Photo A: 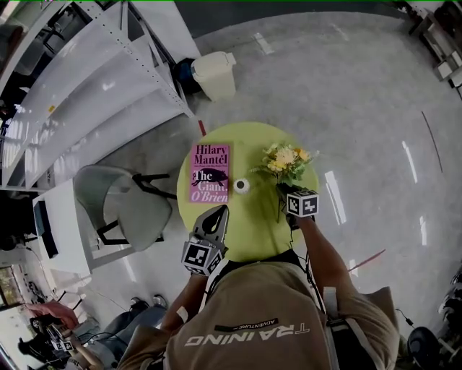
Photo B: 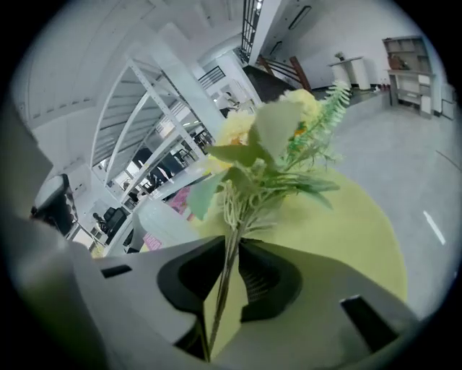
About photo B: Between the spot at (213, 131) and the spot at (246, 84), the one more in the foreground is the spot at (213, 131).
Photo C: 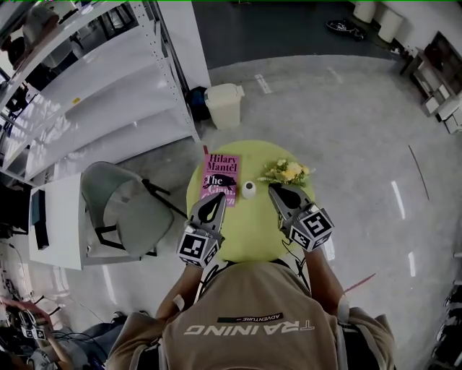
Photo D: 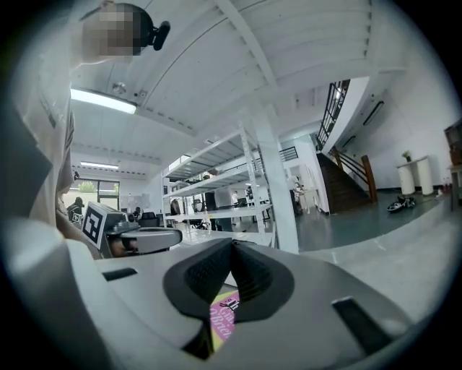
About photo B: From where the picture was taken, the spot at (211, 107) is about 106 cm away.
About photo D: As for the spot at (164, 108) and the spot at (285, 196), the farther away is the spot at (164, 108).
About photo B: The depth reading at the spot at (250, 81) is 222 cm.
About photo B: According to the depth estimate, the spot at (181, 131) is 79 cm from the camera.
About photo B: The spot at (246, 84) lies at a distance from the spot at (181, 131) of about 289 cm.
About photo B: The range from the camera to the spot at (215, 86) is 500 cm.
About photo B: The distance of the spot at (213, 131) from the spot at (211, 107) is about 27 cm.
